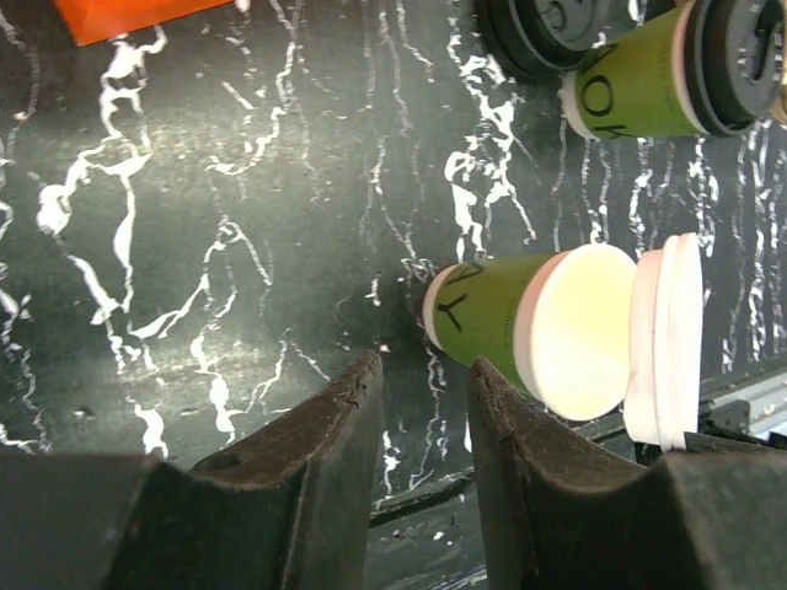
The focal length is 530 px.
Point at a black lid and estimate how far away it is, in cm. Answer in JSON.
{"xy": [539, 33], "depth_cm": 32.3}
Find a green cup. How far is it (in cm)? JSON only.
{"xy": [684, 79], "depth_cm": 30.0}
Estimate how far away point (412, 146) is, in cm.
32.1
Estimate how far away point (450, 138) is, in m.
0.336
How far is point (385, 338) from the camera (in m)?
0.324
